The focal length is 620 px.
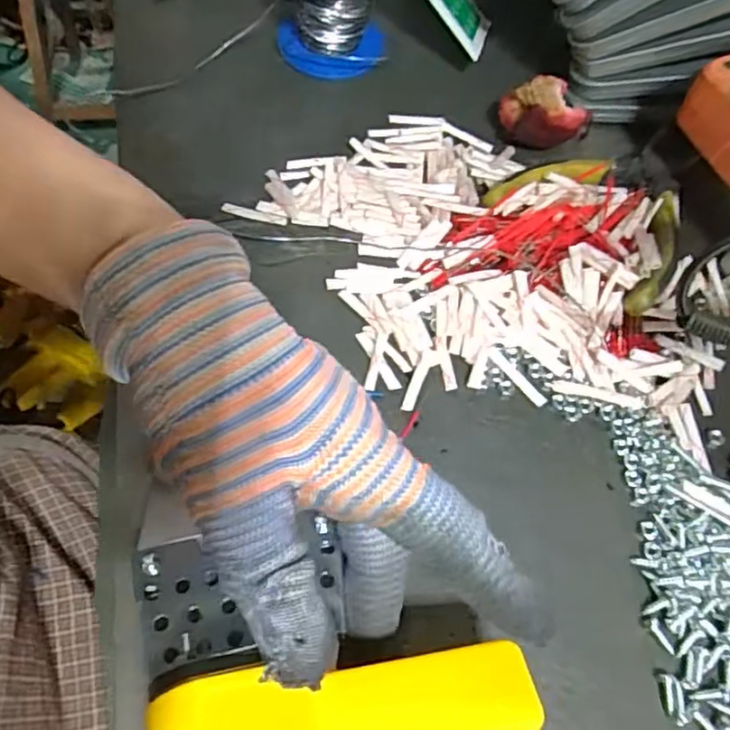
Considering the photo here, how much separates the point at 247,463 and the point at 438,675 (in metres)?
0.092

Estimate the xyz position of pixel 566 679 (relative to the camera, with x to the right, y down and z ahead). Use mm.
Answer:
(74, 116, 229)

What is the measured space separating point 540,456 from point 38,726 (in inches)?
10.54

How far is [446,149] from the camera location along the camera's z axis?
34.6cm

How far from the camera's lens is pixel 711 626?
23.6 centimetres

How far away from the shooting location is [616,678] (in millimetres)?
231

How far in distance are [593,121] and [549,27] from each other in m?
0.129

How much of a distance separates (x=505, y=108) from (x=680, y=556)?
0.808 ft

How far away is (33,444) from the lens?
426 mm

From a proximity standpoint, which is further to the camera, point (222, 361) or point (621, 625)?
point (621, 625)

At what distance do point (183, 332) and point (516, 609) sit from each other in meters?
0.127

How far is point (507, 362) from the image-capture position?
0.282 meters

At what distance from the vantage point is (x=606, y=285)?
0.969 feet

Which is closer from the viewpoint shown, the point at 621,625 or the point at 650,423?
the point at 621,625

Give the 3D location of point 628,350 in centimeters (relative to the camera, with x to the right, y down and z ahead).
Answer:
(12.1, -0.6, 28.7)

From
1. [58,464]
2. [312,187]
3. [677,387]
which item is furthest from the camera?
[58,464]

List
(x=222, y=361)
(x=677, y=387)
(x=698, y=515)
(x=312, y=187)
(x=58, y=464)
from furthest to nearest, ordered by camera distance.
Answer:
(x=58, y=464) → (x=312, y=187) → (x=677, y=387) → (x=698, y=515) → (x=222, y=361)

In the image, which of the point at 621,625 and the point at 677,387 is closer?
the point at 621,625

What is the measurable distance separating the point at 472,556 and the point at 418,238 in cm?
17.2

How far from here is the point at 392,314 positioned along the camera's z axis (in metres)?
0.287

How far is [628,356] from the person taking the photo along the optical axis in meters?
0.287

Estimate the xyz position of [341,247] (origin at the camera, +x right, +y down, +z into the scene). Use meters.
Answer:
(-0.012, -0.058, 0.309)

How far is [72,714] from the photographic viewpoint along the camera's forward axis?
0.330 metres
